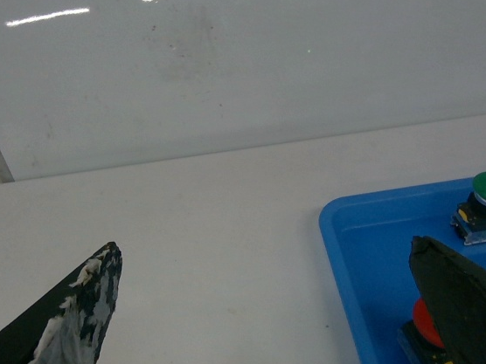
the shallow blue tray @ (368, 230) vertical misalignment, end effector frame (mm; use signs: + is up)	-176
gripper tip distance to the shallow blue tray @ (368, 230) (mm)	311
